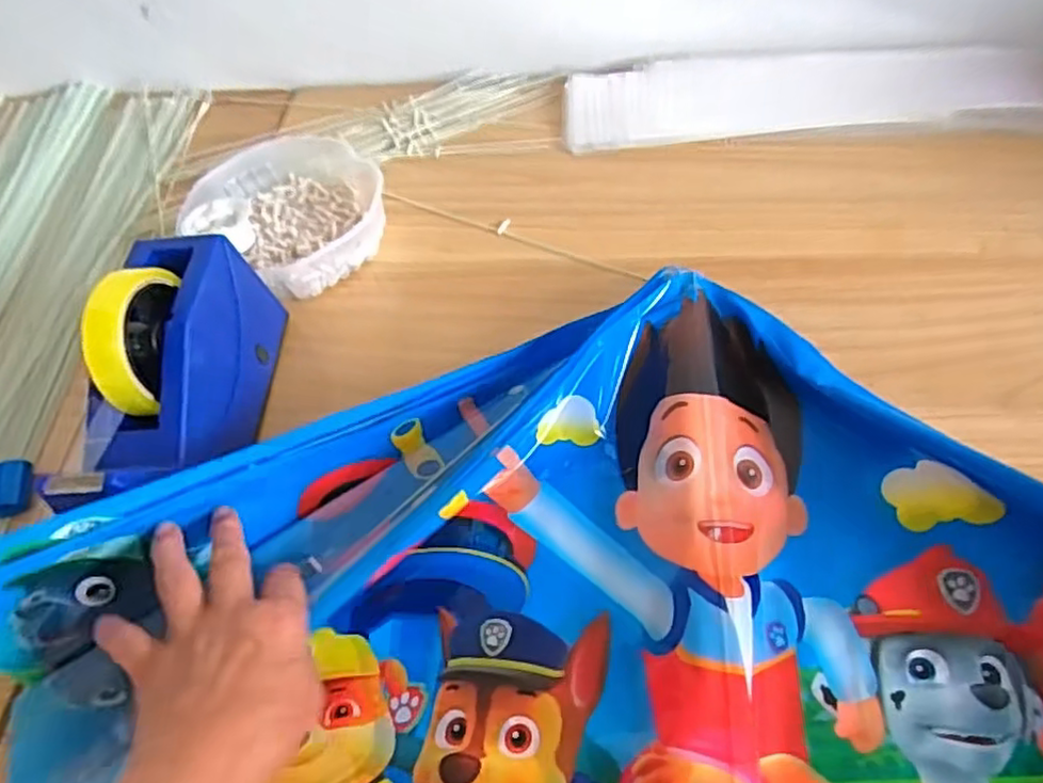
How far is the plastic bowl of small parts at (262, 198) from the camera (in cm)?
59.9
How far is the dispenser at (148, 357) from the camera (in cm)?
45.5
